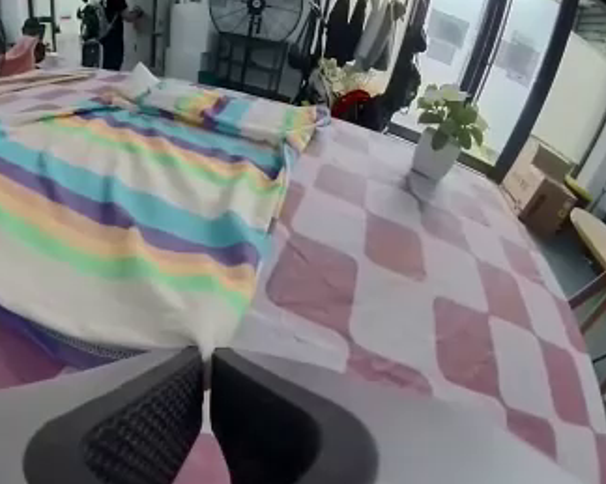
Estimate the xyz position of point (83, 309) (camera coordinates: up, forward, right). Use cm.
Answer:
(-4.3, 12.9, -12.2)

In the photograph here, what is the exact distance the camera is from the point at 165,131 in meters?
0.33

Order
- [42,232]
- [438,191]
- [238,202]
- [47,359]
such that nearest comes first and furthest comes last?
1. [47,359]
2. [42,232]
3. [238,202]
4. [438,191]

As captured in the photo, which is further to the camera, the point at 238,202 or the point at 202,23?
the point at 202,23

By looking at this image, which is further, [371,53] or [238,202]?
[371,53]

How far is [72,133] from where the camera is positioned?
26.3 centimetres

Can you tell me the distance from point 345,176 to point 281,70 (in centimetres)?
307.2

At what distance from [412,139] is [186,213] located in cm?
360.7

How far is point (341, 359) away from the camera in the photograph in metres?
0.18

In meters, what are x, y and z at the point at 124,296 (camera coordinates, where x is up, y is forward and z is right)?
(-0.036, 0.146, -0.104)

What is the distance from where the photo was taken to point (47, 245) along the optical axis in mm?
148

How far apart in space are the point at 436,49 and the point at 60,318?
3.73m

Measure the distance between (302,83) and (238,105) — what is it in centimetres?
285.6

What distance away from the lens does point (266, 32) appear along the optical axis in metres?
2.29

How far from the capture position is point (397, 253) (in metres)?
0.29

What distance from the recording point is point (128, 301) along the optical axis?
14.5 cm

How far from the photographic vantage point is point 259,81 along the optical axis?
9.551ft

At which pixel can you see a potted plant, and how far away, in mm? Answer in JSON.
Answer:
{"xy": [438, 141], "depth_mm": 408}
